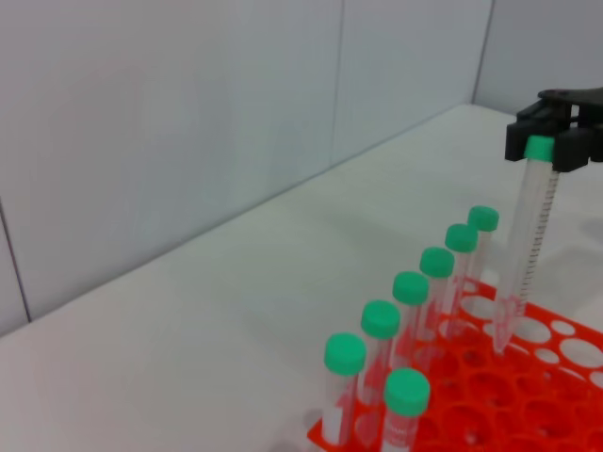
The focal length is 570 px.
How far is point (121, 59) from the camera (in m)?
0.442
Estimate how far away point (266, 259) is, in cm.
55.6
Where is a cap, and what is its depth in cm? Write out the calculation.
Pixel: (407, 386)
Endpoints: (404, 416), (410, 368)
Size in pixels = sqrt((410 - 404)^2 + (416 - 368)^2) = 48 px
True size: about 2.2 cm
Depth = focal length * true size / size in pixels = 570 * 2.2 / 48 = 26.1 cm
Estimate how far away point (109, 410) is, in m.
0.396
